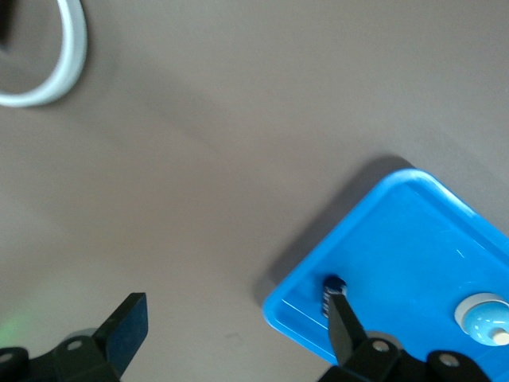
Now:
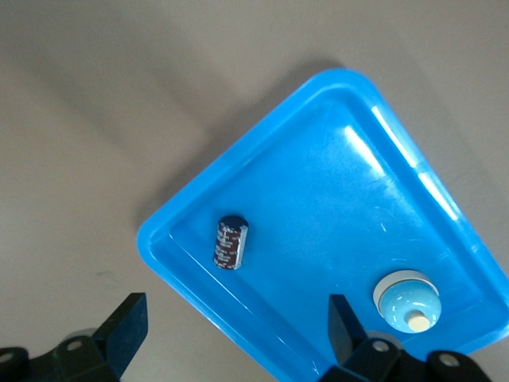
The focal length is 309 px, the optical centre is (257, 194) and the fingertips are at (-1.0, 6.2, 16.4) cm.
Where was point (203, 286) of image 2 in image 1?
[317, 335]
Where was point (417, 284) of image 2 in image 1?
[495, 305]
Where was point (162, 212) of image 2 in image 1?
[279, 289]
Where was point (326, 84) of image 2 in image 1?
[394, 182]
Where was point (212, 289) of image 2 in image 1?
[323, 335]
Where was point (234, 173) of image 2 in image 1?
[332, 251]
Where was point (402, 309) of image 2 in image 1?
[485, 328]
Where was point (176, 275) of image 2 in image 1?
[296, 331]
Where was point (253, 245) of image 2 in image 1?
[350, 296]
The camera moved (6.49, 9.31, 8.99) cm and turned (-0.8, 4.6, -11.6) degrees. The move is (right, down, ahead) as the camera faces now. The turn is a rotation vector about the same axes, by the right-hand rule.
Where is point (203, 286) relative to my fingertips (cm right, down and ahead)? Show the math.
Same point in image 1: (317, 335)
Lens distortion: small
Without the rotation = (317, 335) rotated by (0.8, -4.6, 11.6) degrees = (263, 335)
Shift in x = 263 - 203 = 60 px
Pixels from centre = 263 - 257 = 6 px
Depth = (focal length · move right - pixels from centre · move ahead) / shift = (309 · 6.49 - 6 · 8.99) / 60 = (2005.41 - 53.94) / 60 = 1951.47 / 60 = 32.5 cm
Right of the camera = (x - centre x) · depth / focal length = (203 - 257) · 32.5 / 309 = -5.7 cm
Down from the camera = (y - centre y) · depth / focal length = (286 - 194) · 32.5 / 309 = 9.7 cm
From the fingertips = (right, down, depth) - fingertips = (-5.7, 9.7, 32.5) - (-1.0, 6.2, 16.4) = (-4.7, 3.5, 16.1) cm
Between the fingers? no
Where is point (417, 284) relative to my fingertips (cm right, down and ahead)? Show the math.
Same point in image 1: (495, 305)
Lens distortion: small
Without the rotation = (495, 305) rotated by (0.8, -4.6, 11.6) degrees = (432, 335)
Shift in y = 335 - 284 = 51 px
Pixels from centre = 335 - 194 = 141 px
Depth = (focal length · move down - pixels from centre · move ahead) / shift = (309 · 9.31 - 141 · 8.99) / 51 = (2876.79 - 1267.59) / 51 = 1609.2 / 51 = 31.6 cm
Right of the camera ≈ 16.6 cm
Down from the camera ≈ 9.3 cm
From the fingertips = (right, down, depth) - fingertips = (16.6, 9.3, 31.6) - (-1.0, 6.2, 16.4) = (17.6, 3.1, 15.2) cm
Between the fingers? no
